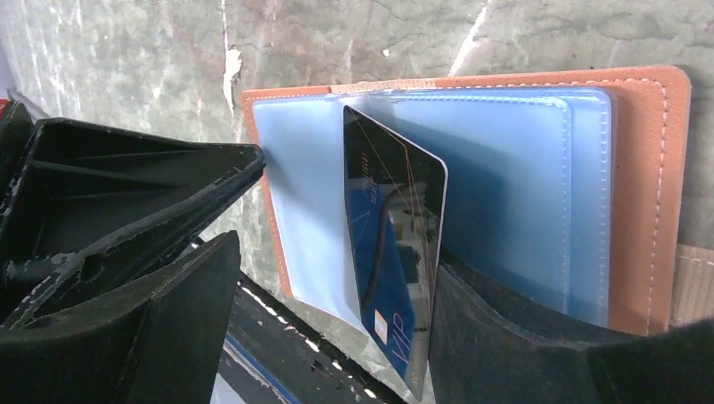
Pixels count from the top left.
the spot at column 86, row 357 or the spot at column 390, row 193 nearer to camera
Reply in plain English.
Depth-wise, of the spot at column 86, row 357 and the spot at column 390, row 193, the nearer is the spot at column 86, row 357.

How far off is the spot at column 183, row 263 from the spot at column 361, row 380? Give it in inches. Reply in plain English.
distance from the spot at column 361, row 380 to the spot at column 183, row 263 is roughly 5.4 in

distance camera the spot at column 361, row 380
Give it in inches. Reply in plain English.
The camera is separated from the spot at column 361, row 380 by 8.5 in.

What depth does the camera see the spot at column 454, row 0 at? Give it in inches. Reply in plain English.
In this image, the depth of the spot at column 454, row 0 is roughly 4.6 in.

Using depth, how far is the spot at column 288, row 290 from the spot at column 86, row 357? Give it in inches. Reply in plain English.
From the spot at column 288, row 290 to the spot at column 86, row 357 it is 6.5 in.

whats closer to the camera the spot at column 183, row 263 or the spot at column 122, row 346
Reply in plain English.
For the spot at column 183, row 263 versus the spot at column 122, row 346, closer to the camera is the spot at column 122, row 346.

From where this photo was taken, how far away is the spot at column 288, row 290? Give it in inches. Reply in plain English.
Measured from the camera, the spot at column 288, row 290 is 8.9 in away.

